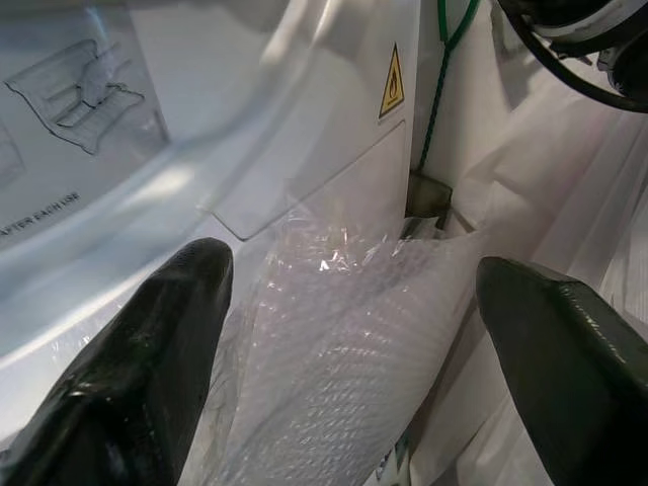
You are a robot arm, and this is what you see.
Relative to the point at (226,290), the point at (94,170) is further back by 2.0 inches.
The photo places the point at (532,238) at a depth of 16.0 inches.
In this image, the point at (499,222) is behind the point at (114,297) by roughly 10.8 inches.
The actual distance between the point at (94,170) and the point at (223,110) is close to 2.4 inches.
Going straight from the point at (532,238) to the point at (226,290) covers 15.1 inches.
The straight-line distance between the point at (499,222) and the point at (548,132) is 3.8 inches.
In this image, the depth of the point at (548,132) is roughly 14.6 inches.
